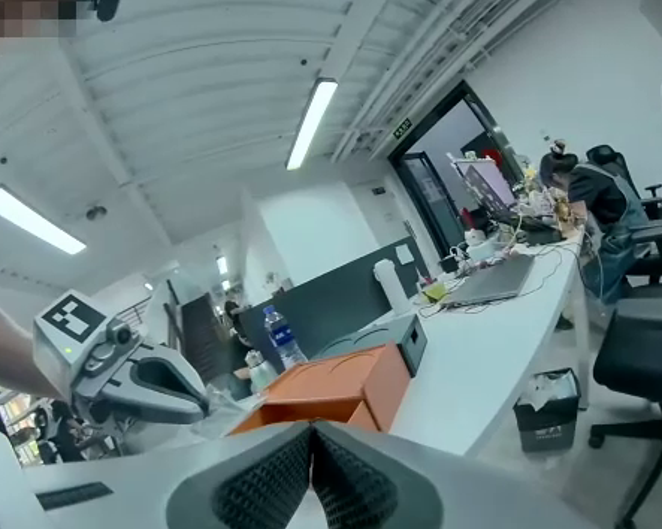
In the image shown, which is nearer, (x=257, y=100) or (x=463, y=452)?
(x=463, y=452)

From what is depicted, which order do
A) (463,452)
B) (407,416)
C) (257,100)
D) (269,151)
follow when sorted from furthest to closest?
(269,151) > (257,100) > (407,416) > (463,452)

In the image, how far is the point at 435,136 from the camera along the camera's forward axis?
3.452 meters

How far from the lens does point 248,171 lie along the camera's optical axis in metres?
2.844

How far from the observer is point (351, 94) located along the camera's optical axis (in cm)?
244.6

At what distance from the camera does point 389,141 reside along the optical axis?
11.205ft

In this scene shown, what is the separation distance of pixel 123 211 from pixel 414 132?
4.300m

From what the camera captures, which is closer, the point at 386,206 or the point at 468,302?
the point at 468,302

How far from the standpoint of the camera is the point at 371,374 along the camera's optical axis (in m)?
0.264

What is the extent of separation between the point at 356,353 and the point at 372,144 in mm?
4022

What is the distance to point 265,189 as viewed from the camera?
2.868 meters

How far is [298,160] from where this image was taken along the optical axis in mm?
2491

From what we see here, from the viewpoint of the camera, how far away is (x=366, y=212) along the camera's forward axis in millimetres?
3460

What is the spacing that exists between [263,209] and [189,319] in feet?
8.058

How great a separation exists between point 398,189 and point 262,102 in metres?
2.686

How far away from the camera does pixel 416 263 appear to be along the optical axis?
946 millimetres

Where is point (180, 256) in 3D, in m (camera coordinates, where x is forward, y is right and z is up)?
(3.377, -2.526, 0.211)

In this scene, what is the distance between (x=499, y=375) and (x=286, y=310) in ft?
1.845

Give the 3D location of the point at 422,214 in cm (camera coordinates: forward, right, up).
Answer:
(391.3, 160.1, 90.7)

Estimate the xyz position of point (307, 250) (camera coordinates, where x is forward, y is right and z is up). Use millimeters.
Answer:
(2847, -298, 182)

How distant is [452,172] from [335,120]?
6.933 ft

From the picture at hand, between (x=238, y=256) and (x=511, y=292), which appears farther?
(x=238, y=256)

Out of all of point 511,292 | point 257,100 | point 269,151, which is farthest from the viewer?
point 269,151
